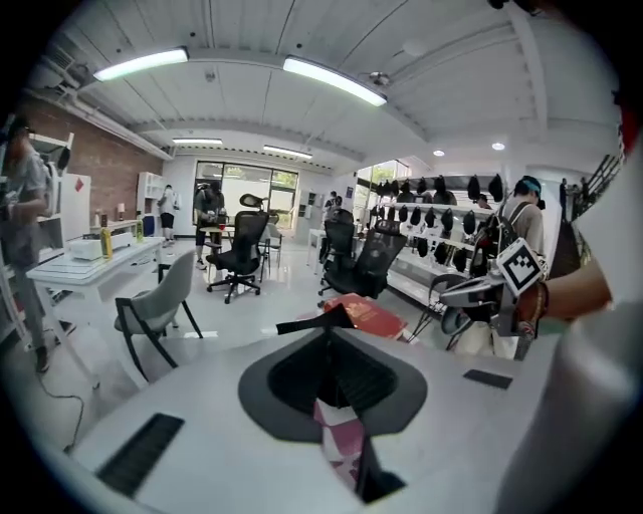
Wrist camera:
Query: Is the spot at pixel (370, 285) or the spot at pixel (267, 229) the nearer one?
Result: The spot at pixel (370, 285), it seems.
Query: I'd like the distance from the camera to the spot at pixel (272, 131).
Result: Around 2.60 metres.
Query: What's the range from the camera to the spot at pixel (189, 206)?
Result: The spot at pixel (189, 206) sits about 3.71 metres away.
